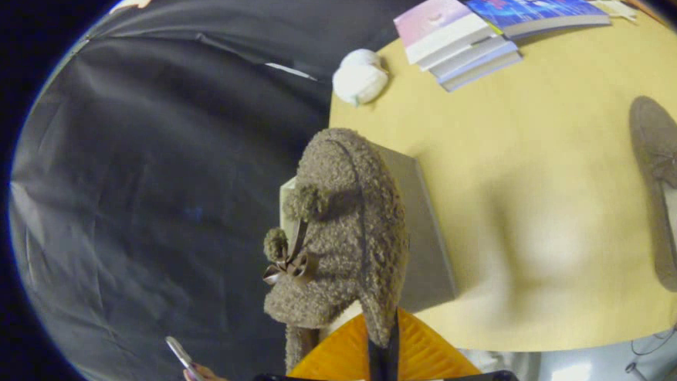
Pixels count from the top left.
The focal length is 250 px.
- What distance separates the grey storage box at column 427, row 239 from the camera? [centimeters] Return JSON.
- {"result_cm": 32.3}
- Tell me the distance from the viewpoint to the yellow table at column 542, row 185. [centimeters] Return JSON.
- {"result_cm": 24.0}
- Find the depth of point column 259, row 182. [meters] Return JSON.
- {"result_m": 0.704}
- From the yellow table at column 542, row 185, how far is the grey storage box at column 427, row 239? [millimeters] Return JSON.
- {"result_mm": 178}
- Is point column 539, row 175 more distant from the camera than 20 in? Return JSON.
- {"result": false}
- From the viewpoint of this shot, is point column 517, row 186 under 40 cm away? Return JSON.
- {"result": true}
